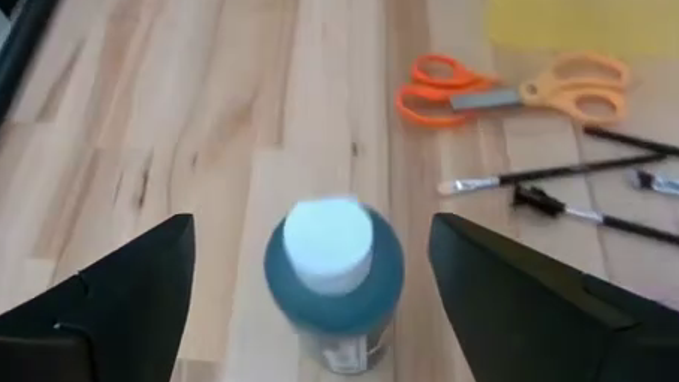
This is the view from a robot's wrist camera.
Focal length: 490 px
### How broad is the white cap @ (328,225) in cm? Tell me briefly.
About 2.6 cm across.

### How far back from the lens is the white cap @ (328,225) in cm? Tell me briefly.
It's 15.1 cm away.

